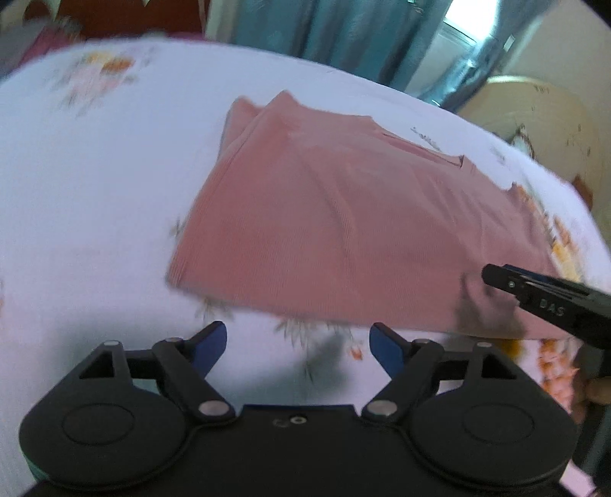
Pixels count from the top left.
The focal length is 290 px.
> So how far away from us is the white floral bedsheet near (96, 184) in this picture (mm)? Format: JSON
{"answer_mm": 194}
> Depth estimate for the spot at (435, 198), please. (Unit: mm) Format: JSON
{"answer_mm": 293}
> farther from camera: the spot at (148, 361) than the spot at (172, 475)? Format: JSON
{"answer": true}
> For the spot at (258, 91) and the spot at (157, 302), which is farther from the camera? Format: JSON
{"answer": "spot at (258, 91)"}
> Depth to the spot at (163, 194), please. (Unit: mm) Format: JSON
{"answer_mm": 210}
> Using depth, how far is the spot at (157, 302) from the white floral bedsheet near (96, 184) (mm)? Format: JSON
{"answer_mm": 131}
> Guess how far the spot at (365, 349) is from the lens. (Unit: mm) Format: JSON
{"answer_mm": 181}
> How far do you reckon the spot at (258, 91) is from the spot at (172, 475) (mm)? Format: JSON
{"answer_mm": 409}
